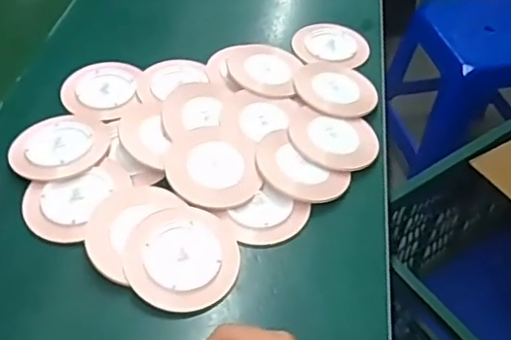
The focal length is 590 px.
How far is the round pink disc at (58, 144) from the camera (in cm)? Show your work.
Edge pixels: (7, 158), (110, 138)
Real size ≈ 11.1 cm
Size in pixels = sqrt((110 - 7)^2 + (158 - 138)^2) = 105 px
Depth = focal length * real size / size in pixels = 590 * 11.1 / 105 = 62.4 cm
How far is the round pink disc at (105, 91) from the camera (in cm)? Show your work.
Edge pixels: (59, 91), (137, 91)
Real size ≈ 9.3 cm
Size in pixels = 137 - 59 = 78 px
Depth = focal length * real size / size in pixels = 590 * 9.3 / 78 = 70.3 cm
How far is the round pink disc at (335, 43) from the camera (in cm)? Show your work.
Edge pixels: (291, 40), (370, 50)
Real size ≈ 10.7 cm
Size in pixels = sqrt((370 - 291)^2 + (50 - 40)^2) = 80 px
Depth = focal length * real size / size in pixels = 590 * 10.7 / 80 = 78.9 cm
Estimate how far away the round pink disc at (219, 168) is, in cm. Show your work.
Edge pixels: (166, 178), (261, 179)
Real size ≈ 9.8 cm
Size in pixels = sqrt((261 - 166)^2 + (179 - 178)^2) = 95 px
Depth = focal length * real size / size in pixels = 590 * 9.8 / 95 = 60.9 cm
